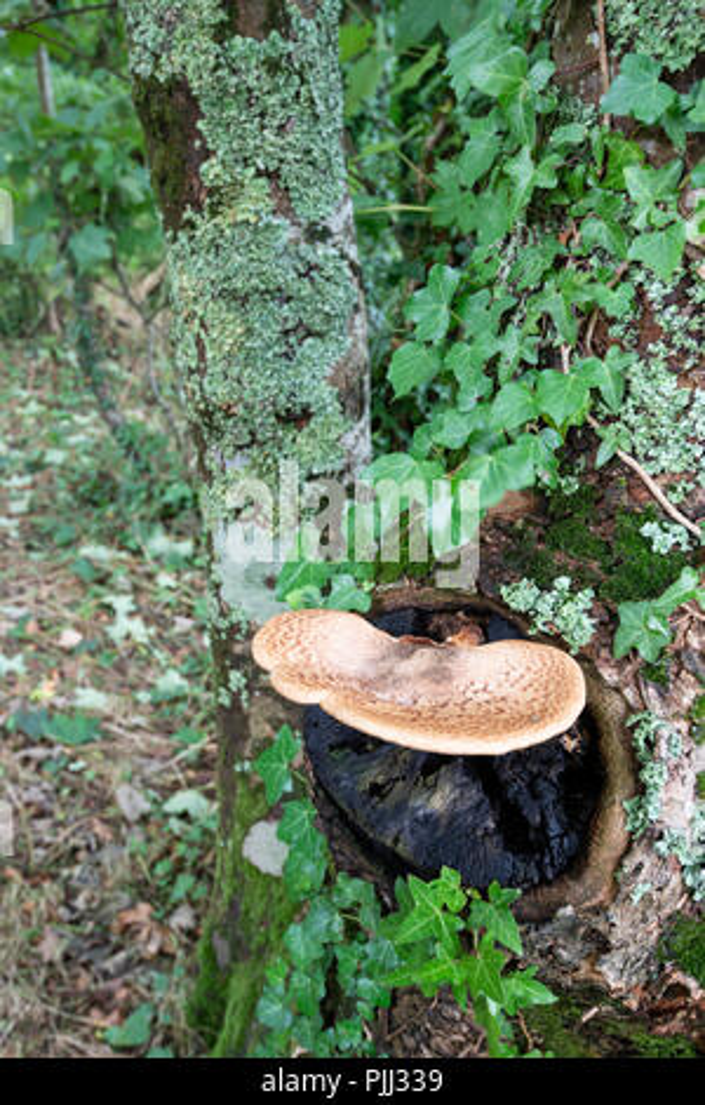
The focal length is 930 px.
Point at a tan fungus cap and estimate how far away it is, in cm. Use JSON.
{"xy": [421, 682], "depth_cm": 61.5}
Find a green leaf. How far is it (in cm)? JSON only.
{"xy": [278, 762], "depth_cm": 76.7}
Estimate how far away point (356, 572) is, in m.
0.716
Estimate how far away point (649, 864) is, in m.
0.603
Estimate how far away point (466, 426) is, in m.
0.654
